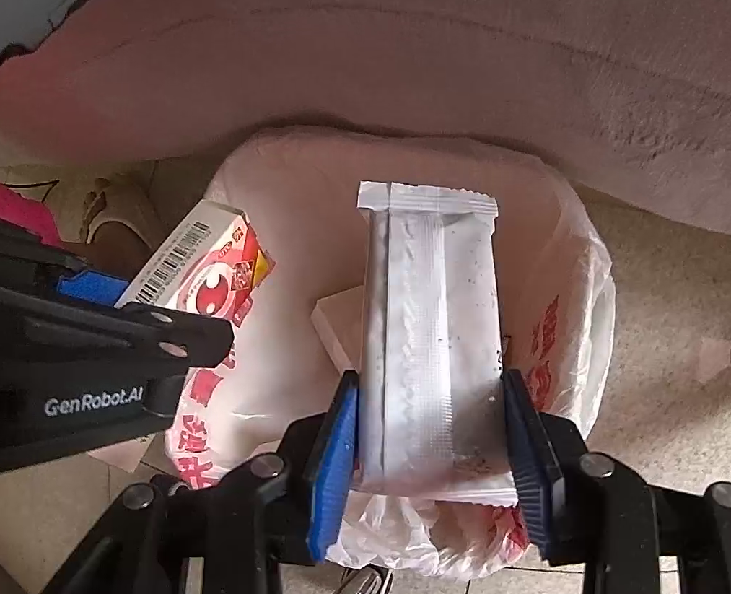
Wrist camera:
Depth reading at the long silver-white foil wrapper at pixel (x=430, y=331)? Round it. Tell me briefly.
Estimated at 5in.
Tell me which of the spot at (x=256, y=325) and the spot at (x=481, y=97) is more distant from the lens. Tell me briefly.
That would be the spot at (x=256, y=325).
Please report the distance between the lens and the spot at (x=527, y=46). Round it. Tell me briefly.
4in from the camera.
